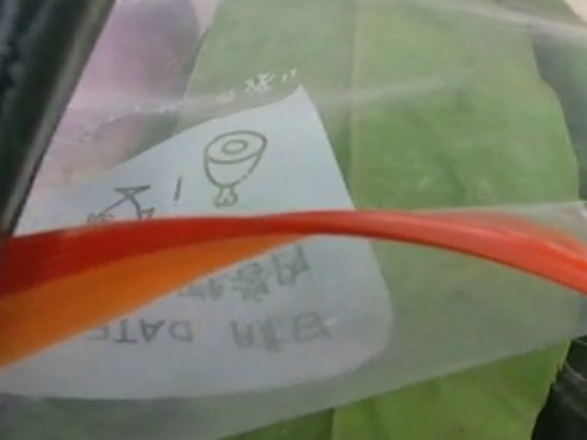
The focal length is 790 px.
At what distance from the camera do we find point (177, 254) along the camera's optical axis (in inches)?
2.66

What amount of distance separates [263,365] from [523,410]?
0.029 metres

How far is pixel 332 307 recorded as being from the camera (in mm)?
92

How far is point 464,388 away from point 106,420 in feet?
0.130

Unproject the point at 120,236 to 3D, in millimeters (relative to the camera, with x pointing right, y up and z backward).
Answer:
(-15, -1, -66)

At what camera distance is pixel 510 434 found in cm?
8.8

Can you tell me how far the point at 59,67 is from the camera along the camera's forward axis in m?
0.042

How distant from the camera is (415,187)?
0.102 meters

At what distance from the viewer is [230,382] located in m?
0.087

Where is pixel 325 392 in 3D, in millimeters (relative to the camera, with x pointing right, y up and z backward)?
(3, -19, -87)

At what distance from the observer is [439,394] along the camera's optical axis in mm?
89

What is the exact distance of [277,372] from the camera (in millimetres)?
88

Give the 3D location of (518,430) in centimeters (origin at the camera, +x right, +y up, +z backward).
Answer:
(2.5, -2.3, -8.9)

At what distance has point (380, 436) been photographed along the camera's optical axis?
0.086 m
